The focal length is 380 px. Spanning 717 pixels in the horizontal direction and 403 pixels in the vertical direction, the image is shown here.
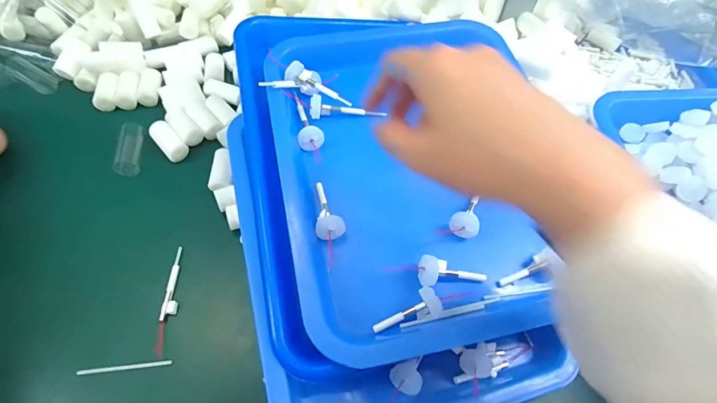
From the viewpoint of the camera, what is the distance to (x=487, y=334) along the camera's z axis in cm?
23.9

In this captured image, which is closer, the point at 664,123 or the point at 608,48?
the point at 664,123

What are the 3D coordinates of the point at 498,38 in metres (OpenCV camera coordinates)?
(0.134, -0.157, 0.365)

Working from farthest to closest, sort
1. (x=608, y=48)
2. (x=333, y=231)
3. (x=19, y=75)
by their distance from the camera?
(x=608, y=48)
(x=19, y=75)
(x=333, y=231)

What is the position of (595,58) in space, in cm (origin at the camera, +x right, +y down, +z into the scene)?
(31.7, -19.1, 50.8)

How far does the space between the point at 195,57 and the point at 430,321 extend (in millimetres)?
383

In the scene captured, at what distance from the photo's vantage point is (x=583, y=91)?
0.385m

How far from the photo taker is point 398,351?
238mm

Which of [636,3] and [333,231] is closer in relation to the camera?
[333,231]

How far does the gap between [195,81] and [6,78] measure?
188mm

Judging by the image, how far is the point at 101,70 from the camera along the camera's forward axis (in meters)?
0.404

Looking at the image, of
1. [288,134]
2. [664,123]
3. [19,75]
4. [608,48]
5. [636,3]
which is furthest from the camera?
[608,48]

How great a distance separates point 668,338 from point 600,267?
0.028 m

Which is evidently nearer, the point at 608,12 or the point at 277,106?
the point at 277,106

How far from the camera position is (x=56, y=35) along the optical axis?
0.428 meters

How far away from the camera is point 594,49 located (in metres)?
0.526

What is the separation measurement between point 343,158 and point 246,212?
0.094m

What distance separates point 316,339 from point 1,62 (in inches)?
17.71

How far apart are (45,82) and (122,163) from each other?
16.0 centimetres

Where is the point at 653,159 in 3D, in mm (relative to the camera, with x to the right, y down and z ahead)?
(262, -37, 338)

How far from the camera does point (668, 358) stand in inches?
4.83

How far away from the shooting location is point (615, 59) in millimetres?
516

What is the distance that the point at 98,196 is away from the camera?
0.336 metres
